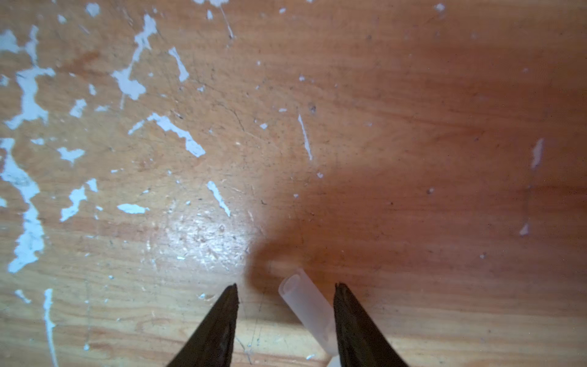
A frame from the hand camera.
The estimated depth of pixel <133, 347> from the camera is 117 millimeters.
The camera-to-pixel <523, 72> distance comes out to 88 millimeters.
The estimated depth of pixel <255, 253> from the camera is 106 millimeters.
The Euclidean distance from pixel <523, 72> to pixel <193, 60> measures 146 millimeters.
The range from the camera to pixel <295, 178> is 100 millimeters.
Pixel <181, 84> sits 98 millimeters from the camera.
